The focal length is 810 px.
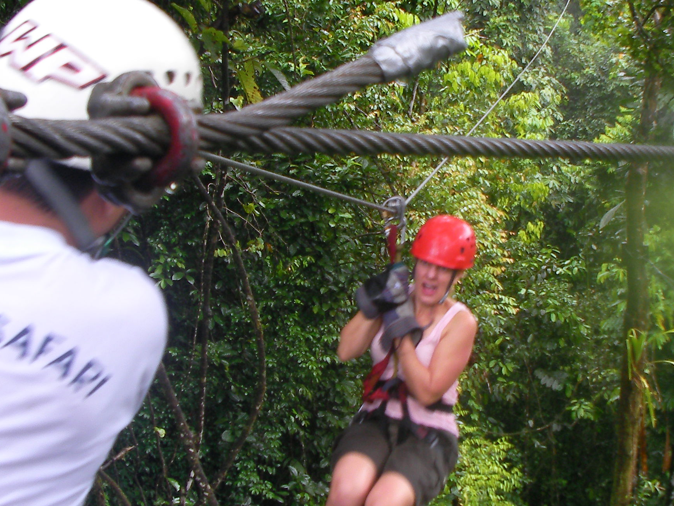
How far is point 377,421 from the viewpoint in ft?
7.05

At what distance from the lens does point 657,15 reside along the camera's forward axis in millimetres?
4987

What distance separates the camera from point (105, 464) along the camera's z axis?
2.68m

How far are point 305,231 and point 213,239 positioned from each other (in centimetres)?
281

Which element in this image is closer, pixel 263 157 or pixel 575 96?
pixel 263 157

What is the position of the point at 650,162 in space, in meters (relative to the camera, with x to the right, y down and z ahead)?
(2.27, -0.65, 5.64)

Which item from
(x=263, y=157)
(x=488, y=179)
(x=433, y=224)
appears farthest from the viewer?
(x=488, y=179)

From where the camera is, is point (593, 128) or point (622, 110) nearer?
point (622, 110)

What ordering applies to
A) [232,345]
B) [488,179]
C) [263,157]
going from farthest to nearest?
[488,179]
[232,345]
[263,157]

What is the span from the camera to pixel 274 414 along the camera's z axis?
17.8ft

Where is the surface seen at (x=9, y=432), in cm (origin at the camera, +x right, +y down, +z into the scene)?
(-29, 16, 75)

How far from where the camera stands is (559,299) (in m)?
7.43

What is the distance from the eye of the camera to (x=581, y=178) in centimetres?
807

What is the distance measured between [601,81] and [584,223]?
3340 mm

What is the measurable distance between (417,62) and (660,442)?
7.60 meters

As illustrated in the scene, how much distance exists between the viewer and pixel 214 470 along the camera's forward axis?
5.75 m

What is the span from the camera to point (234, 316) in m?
5.38

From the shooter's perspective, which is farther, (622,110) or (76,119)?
(622,110)

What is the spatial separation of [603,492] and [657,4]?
501 cm

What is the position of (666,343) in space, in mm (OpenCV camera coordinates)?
(2932, 809, 6976)

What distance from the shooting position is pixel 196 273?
5161 mm

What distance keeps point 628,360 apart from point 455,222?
370 centimetres

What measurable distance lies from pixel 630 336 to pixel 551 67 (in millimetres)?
6816
